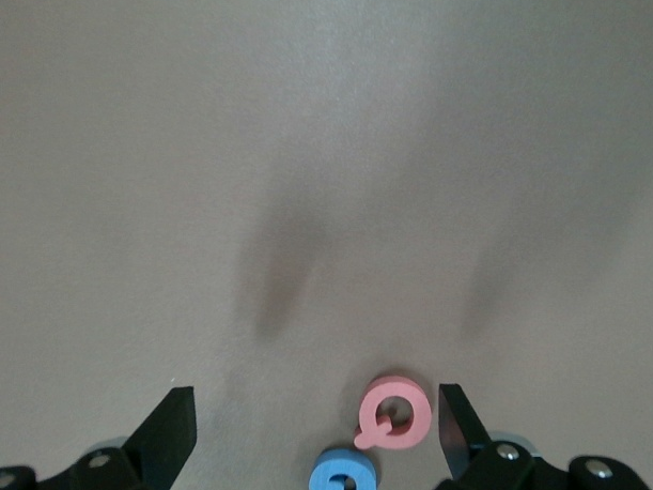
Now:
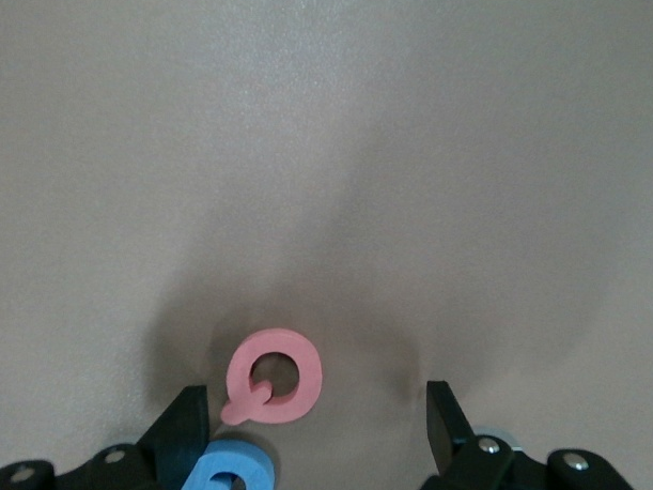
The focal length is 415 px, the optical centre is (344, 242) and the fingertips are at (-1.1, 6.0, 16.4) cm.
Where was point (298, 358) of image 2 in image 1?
[413, 401]
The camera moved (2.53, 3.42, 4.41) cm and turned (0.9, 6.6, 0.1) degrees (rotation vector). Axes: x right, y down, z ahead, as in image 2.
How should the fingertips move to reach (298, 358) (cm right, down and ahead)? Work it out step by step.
Match in image 1: (413, 401)
Lens distortion: small
With the camera's turn undone = (413, 401) rotated by (-0.9, -6.6, -0.1) degrees = (365, 406)
Shift in x = 365 - 298 = 67 px
Pixels from centre = 365 - 344 = 21 px
Depth = (focal length * move right - pixels from centre * move ahead) / shift = (415 * 2.53 - 21 * 4.41) / 67 = (1049.95 - 92.61) / 67 = 957.34 / 67 = 14.3 cm
Right of the camera = (x - centre x) * depth / focal length = (298 - 344) * 14.3 / 415 = -1.6 cm
Down from the camera = (y - centre y) * depth / focal length = (358 - 242) * 14.3 / 415 = 4.0 cm
Offset = (right, down, depth) - fingertips = (-1.6, 4.0, 14.3) - (-1.1, 6.0, 16.4) = (-0.5, -2.0, -2.1) cm
Between the fingers? no
